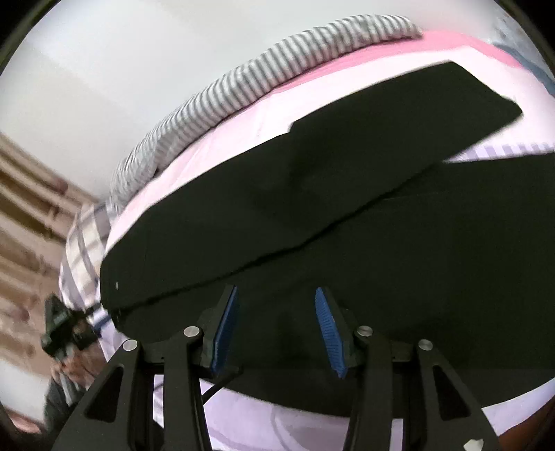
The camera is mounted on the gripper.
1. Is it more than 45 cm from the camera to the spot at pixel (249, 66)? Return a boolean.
false
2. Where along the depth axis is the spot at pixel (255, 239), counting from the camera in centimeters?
20.1 cm
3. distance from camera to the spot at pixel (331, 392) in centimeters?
11.5 cm
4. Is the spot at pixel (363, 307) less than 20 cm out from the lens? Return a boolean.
true
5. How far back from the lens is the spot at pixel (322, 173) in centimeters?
18.1 cm
